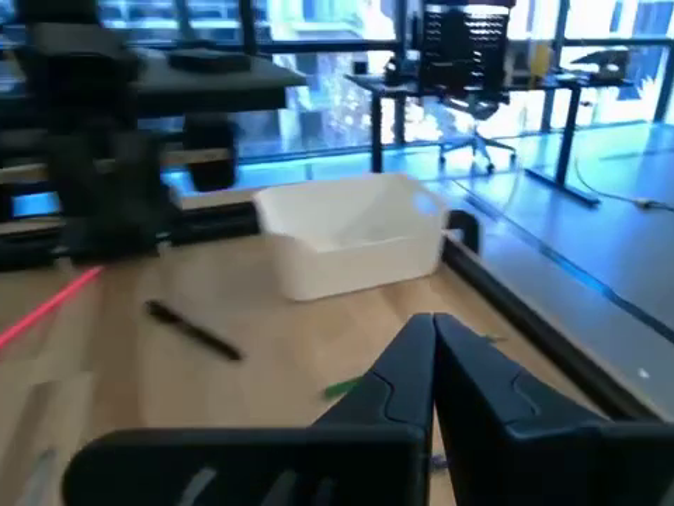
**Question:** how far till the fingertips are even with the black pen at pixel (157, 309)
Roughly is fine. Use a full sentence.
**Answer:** Looking down the gripper's axis, the fingertips are behind the black pen at pixel (157, 309) by 30 centimeters.

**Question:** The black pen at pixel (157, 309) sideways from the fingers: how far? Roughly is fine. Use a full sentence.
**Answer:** I need to move sideways to line up with the black pen at pixel (157, 309), and the move is 24 centimeters left.

